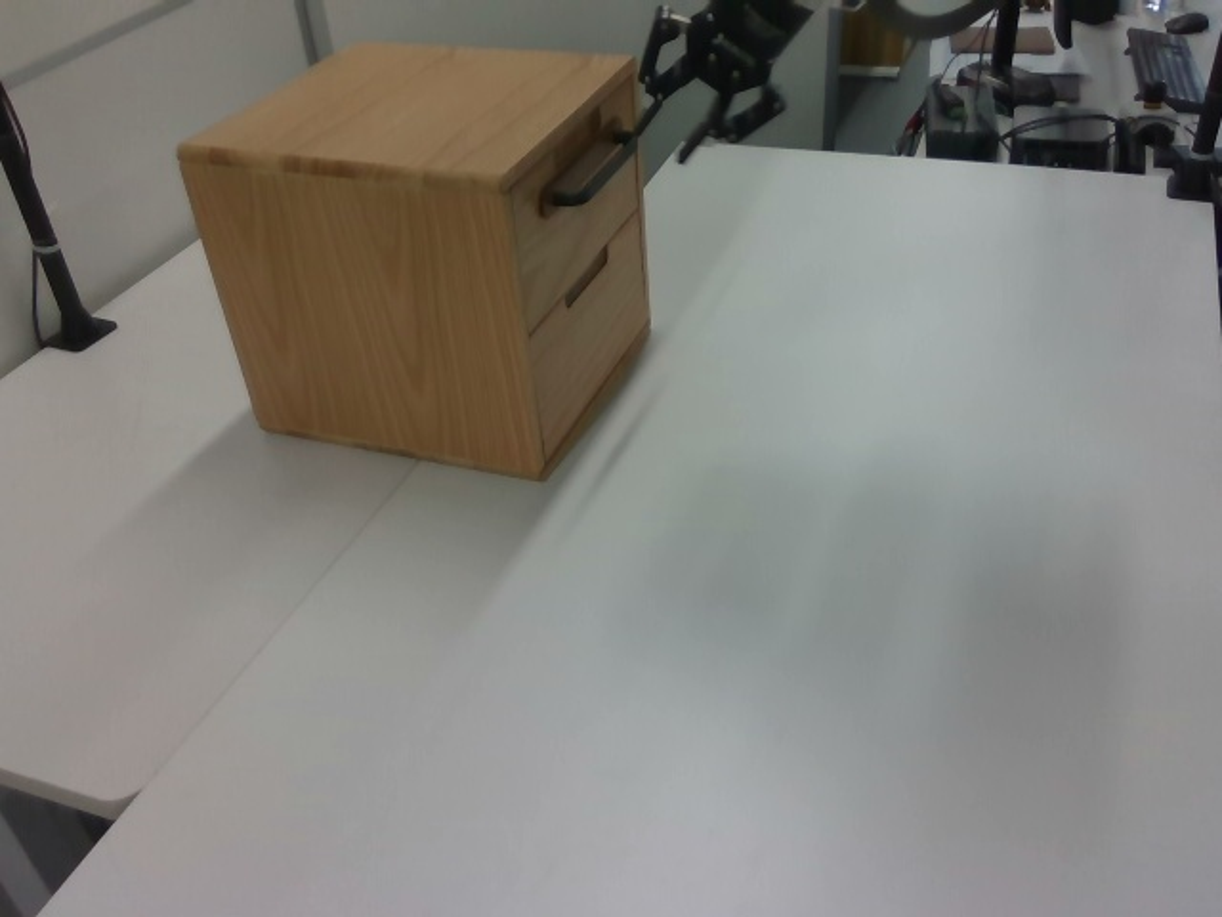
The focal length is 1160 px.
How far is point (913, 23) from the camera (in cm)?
82.8
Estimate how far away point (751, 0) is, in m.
0.939
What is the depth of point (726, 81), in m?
1.002
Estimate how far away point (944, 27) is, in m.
0.827
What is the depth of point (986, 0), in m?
0.808
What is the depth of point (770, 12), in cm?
93.9
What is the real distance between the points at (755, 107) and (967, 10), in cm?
25.1
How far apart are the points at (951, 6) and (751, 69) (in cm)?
22.5
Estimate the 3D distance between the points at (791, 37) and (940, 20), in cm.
17.4
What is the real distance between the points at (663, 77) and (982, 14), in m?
0.303
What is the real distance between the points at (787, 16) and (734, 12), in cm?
4.4
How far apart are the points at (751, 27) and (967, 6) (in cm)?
19.7
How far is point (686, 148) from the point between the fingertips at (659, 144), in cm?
2.5
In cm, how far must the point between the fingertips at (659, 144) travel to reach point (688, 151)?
2.9
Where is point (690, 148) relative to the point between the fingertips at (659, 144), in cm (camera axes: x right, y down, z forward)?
2.7, 0.6, -0.9
